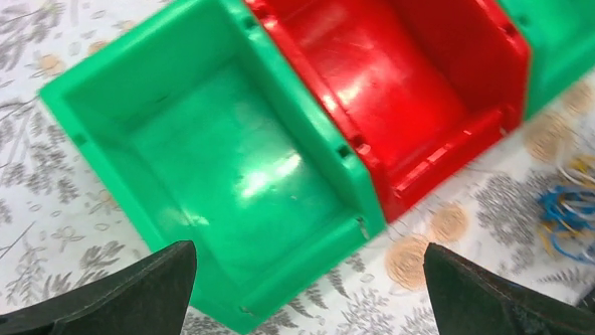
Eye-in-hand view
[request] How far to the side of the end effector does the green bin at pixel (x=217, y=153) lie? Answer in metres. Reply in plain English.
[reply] The TCP must translate sideways to align with the green bin at pixel (x=217, y=153), by 0.070 metres to the left.
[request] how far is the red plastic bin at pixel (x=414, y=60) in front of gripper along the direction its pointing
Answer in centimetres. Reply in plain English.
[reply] The gripper's remaining advance to be level with the red plastic bin at pixel (x=414, y=60) is 19.7 centimetres.
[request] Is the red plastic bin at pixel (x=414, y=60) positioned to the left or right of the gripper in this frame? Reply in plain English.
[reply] The red plastic bin at pixel (x=414, y=60) lies to the gripper's right.
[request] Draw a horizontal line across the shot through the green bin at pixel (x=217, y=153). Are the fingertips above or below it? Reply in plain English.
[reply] The fingertips appear below the green bin at pixel (x=217, y=153) in the shot.
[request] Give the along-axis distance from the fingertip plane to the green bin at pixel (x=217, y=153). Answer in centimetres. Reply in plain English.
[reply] The forward offset of the green bin at pixel (x=217, y=153) from the gripper's fingertips along the tool axis is 13.2 centimetres.
